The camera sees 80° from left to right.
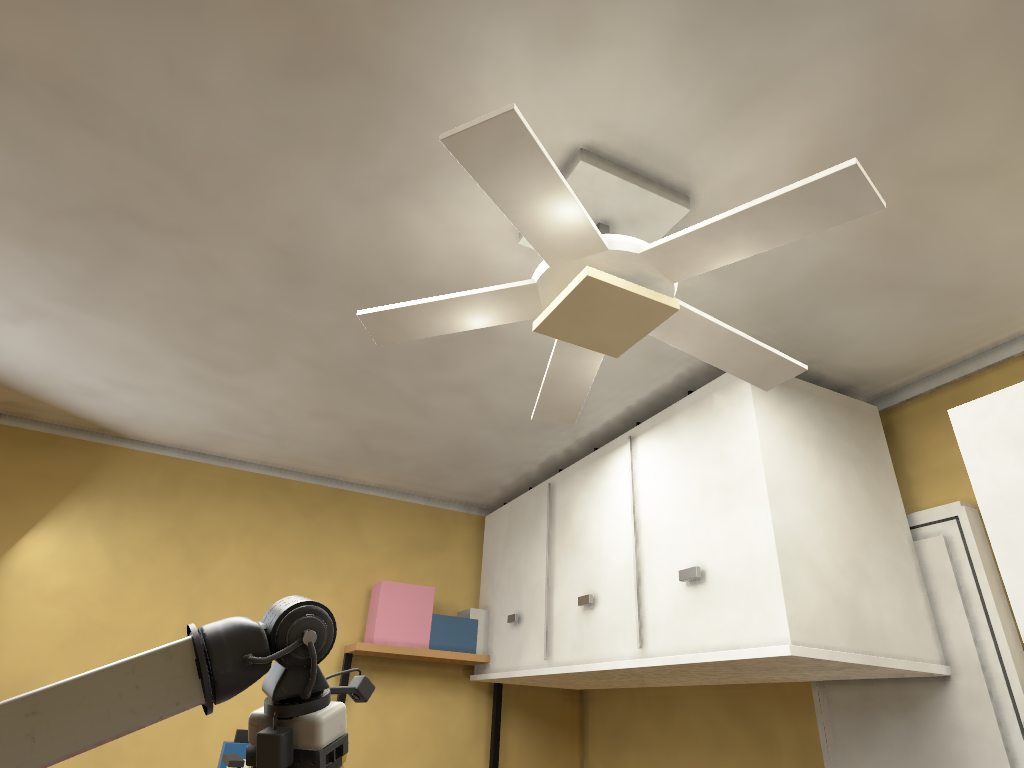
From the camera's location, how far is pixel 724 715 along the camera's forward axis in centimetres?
301.7

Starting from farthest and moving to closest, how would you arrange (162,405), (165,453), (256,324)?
1. (165,453)
2. (162,405)
3. (256,324)

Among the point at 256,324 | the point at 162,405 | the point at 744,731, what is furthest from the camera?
the point at 162,405

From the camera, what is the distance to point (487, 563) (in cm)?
401.9

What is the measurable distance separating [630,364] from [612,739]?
253.1cm

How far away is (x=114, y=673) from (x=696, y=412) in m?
2.241

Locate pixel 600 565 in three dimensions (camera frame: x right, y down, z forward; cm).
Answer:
(41.1, 84.2, 284.7)

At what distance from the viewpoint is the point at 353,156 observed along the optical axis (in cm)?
166.8

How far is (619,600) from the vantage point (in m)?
2.650

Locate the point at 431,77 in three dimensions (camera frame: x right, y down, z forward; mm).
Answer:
(-190, -725, 1451)

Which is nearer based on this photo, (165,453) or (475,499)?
(165,453)

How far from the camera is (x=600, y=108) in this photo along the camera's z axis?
1.501 meters

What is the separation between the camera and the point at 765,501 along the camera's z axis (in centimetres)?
206.7

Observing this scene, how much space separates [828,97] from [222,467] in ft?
11.671

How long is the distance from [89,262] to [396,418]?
145.2cm

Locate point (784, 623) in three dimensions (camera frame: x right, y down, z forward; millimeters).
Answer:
(835, 734, 1880)

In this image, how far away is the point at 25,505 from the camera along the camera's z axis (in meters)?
3.193

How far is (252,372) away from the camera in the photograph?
2.768m

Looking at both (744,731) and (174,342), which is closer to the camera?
(174,342)

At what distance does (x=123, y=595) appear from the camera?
3218mm

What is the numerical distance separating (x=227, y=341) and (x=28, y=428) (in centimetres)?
170.8

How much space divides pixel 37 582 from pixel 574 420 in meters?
2.888

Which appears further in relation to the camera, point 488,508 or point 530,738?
point 488,508
